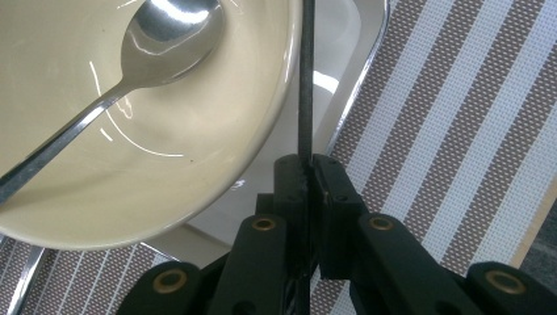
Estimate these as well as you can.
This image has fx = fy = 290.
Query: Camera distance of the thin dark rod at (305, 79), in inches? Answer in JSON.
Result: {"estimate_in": 3.7}
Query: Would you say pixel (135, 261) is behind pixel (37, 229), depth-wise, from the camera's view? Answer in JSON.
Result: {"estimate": true}
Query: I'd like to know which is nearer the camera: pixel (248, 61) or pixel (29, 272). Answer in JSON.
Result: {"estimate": "pixel (248, 61)"}
